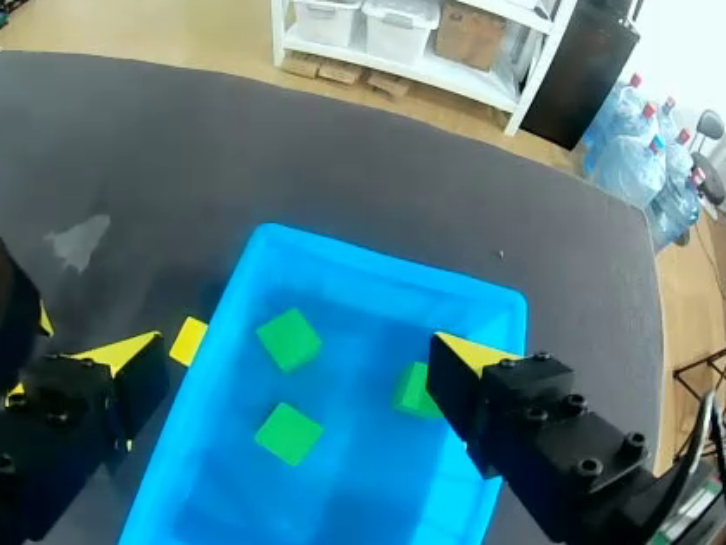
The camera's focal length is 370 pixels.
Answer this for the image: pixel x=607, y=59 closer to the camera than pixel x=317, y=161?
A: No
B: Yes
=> A
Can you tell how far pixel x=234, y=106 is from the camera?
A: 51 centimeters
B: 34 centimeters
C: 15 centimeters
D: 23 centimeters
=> B
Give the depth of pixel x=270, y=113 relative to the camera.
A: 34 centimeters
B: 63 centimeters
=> A
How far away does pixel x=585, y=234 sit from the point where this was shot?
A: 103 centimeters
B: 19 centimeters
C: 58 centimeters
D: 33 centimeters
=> D
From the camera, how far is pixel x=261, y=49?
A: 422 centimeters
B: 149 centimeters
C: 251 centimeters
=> B
